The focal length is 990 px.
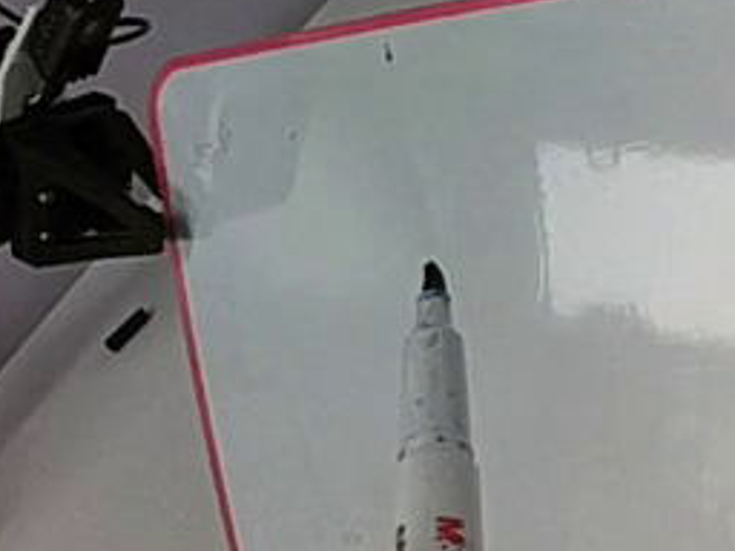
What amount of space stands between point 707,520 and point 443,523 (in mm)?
291

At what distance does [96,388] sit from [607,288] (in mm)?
523

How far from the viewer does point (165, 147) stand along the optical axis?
0.443 m

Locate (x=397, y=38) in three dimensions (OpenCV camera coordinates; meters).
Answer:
(0.011, -0.090, 0.368)

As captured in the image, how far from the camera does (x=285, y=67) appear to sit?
0.396m

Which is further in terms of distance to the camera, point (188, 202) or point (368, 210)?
point (188, 202)

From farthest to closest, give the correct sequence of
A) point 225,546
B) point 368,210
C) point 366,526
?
point 225,546 > point 366,526 > point 368,210

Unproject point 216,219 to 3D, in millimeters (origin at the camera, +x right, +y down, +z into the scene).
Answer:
(-67, -24, 438)

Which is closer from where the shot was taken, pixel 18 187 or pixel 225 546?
pixel 18 187

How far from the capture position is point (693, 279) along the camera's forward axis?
33.9 cm

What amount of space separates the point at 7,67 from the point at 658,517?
0.355 metres

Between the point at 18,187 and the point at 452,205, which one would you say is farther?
the point at 18,187

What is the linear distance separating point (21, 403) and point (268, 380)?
0.446 meters

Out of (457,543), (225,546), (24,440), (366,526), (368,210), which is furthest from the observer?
(24,440)

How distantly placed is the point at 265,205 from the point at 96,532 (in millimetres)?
358

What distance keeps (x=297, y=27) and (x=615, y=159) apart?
73.1cm

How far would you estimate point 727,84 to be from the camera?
0.314m

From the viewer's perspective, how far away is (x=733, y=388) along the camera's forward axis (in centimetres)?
34.2

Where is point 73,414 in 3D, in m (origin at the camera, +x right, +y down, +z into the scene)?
(-0.234, 0.115, 0.767)

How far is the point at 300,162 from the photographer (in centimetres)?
40.5

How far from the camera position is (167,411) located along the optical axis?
71.1cm

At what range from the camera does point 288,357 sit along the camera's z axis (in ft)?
1.437

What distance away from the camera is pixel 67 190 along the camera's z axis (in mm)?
465
